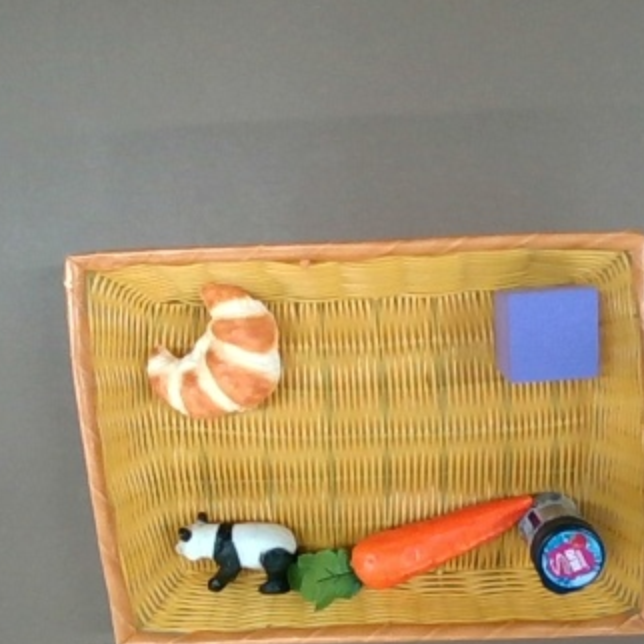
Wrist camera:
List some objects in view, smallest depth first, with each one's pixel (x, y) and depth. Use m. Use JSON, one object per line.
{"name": "small black-lidded jar", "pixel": [567, 553], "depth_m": 0.518}
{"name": "blue block", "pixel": [543, 335], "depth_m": 0.521}
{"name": "croissant", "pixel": [237, 363], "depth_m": 0.540}
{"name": "orange carrot", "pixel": [387, 559], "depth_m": 0.576}
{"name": "panda figurine", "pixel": [267, 547], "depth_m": 0.578}

